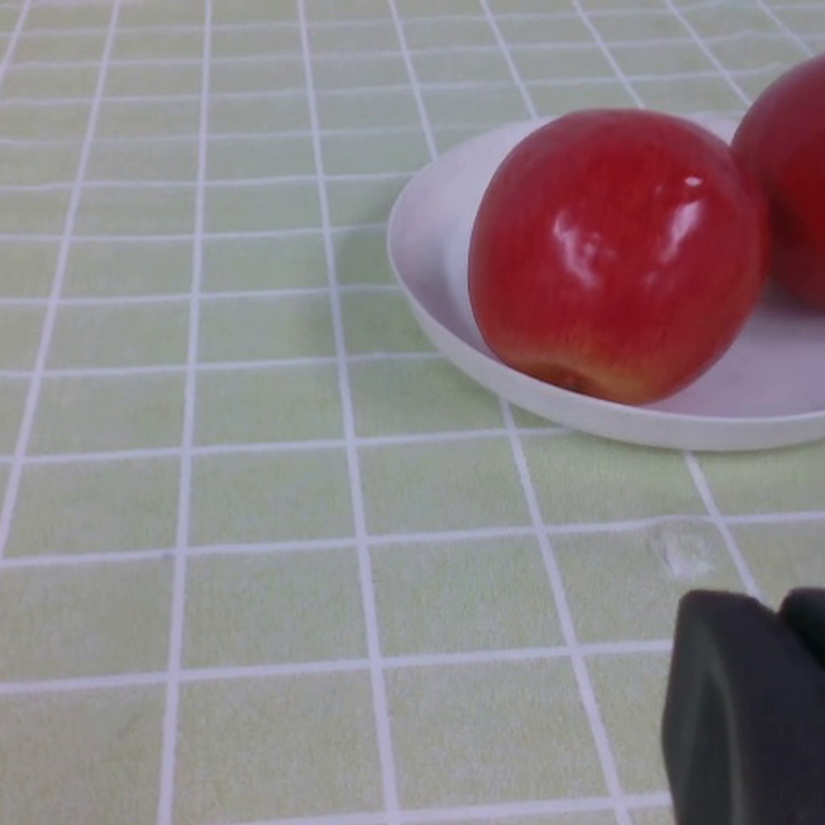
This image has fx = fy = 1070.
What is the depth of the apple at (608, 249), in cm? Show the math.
Physical span ≈ 8.0 cm
Edges: (475, 216), (763, 288)
Apparent span = √((763 − 475)² + (288 − 216)²) = 297 px
Distance = focal length × physical span / apparent span = 1070 × 8.0 / 297 = 28.8 cm
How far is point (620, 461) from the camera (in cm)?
30.9
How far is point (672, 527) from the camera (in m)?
0.290
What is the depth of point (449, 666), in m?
0.258
